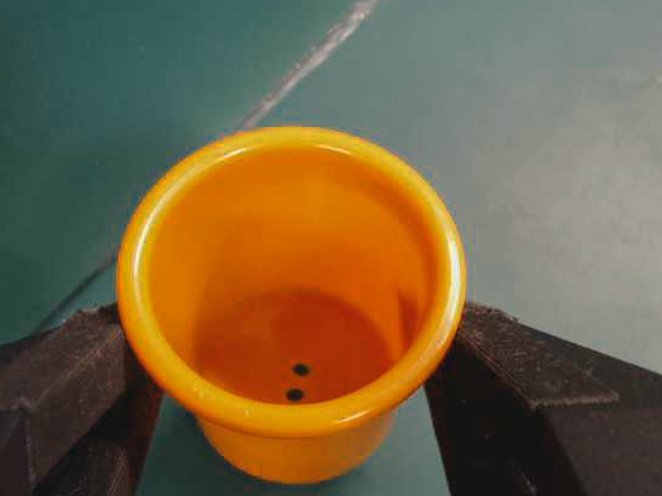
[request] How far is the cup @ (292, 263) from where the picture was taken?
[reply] 157 mm
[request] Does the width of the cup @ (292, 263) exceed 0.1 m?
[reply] no
